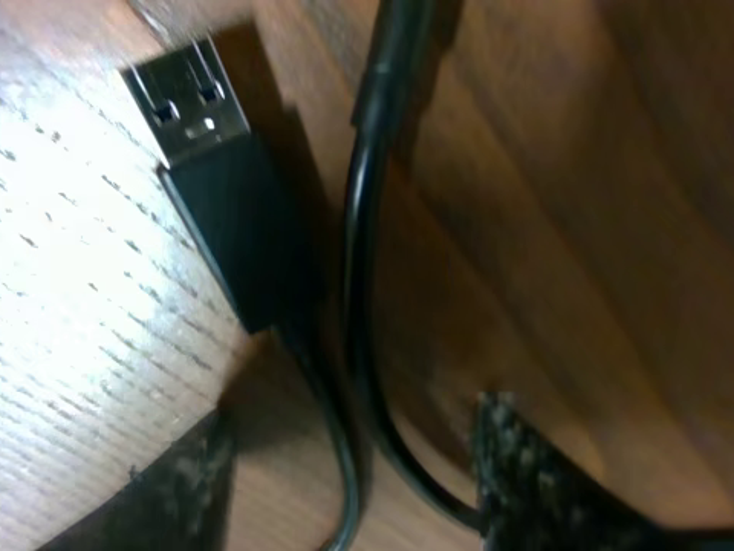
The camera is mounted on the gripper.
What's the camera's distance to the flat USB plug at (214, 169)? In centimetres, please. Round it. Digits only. 7
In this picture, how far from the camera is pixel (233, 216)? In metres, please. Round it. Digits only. 0.07
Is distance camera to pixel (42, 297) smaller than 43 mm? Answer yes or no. No
